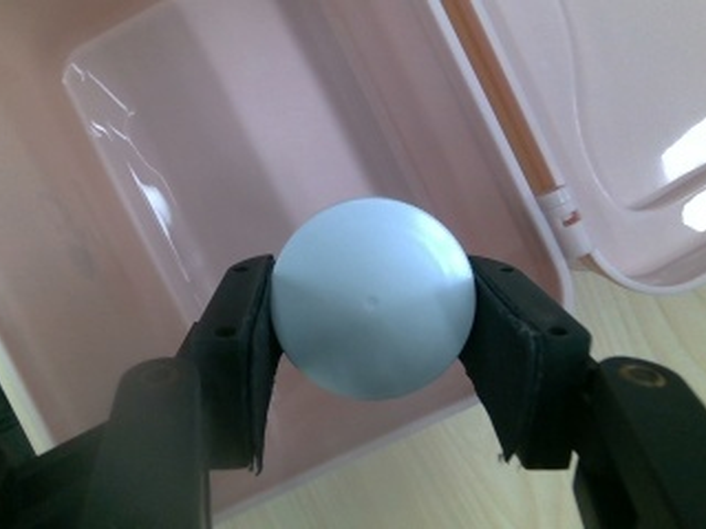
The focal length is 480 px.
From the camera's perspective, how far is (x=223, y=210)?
256 mm

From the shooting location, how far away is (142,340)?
21.3 centimetres

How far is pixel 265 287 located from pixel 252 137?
178mm

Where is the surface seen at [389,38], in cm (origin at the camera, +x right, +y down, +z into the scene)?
(1.8, -11.2, 23.9)

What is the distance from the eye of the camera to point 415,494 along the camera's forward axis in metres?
0.274

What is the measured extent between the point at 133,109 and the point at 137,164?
2.9 cm

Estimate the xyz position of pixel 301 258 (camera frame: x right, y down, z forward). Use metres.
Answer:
(-0.010, -0.001, 0.091)

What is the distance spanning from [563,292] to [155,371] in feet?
0.361

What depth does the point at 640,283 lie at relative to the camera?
142 millimetres

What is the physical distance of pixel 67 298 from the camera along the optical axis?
171 mm

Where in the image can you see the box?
(25, 166)

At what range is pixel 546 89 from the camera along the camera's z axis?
0.152 meters

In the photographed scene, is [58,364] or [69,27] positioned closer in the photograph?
[58,364]

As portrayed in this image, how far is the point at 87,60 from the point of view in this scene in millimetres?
247

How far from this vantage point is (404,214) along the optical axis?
0.092 metres

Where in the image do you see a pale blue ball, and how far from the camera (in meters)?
[371, 298], 0.088 meters

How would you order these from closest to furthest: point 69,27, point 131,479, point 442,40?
point 131,479 < point 442,40 < point 69,27

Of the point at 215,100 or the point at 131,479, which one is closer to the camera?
the point at 131,479

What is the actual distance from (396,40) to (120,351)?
192mm
